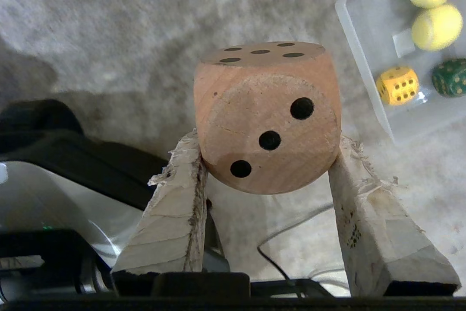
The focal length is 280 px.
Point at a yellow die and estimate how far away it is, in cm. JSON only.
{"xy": [397, 84], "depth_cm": 45.6}
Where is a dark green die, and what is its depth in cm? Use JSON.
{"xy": [455, 76], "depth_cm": 44.9}
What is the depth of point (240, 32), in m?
0.46
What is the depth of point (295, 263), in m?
0.73
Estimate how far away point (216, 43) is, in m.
0.47
